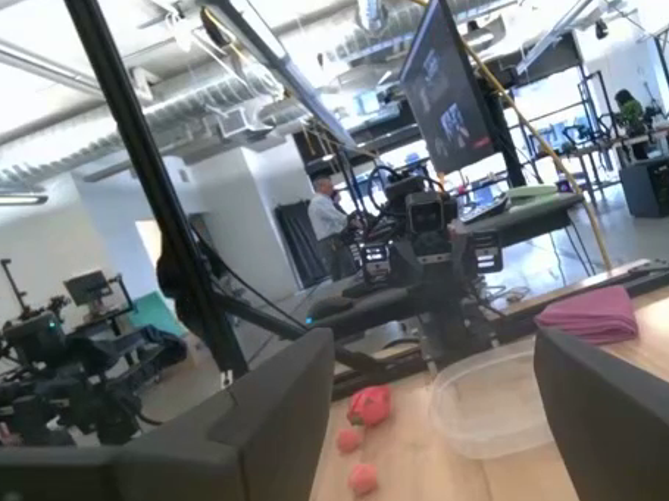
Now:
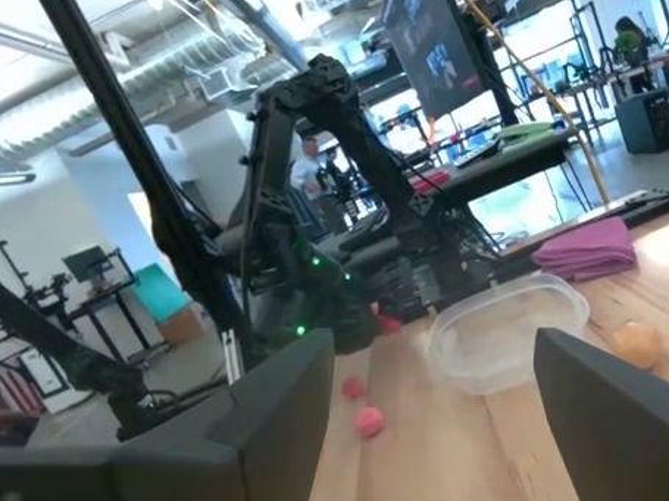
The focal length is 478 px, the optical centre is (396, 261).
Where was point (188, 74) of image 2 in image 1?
[208, 111]
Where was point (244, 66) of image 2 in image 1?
[262, 108]
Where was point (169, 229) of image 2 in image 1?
[179, 263]
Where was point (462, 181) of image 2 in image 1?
[469, 238]
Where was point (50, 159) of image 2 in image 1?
[64, 183]
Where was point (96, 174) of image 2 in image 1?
[107, 200]
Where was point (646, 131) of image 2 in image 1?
[649, 196]
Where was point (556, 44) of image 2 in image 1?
[563, 107]
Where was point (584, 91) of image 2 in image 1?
[589, 154]
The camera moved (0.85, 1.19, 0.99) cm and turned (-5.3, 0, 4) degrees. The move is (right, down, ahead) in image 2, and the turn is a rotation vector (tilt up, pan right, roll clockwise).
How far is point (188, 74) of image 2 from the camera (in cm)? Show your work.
In image 1: (208, 111)
Lens distortion: small
Corrected for the turn = (208, 111) rotated by (5.3, 0, -4) degrees = (190, 75)
Parallax in x = 190 - 188 = 2 px, too small to triangulate
Depth ~ 437.5 cm
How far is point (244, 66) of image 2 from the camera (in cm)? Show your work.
In image 1: (262, 108)
Lens distortion: small
Corrected for the turn = (262, 108) rotated by (5.3, 0, -4) degrees = (245, 68)
Parallax in y = 68 - 66 = 2 px, too small to triangulate
Depth ~ 486.7 cm
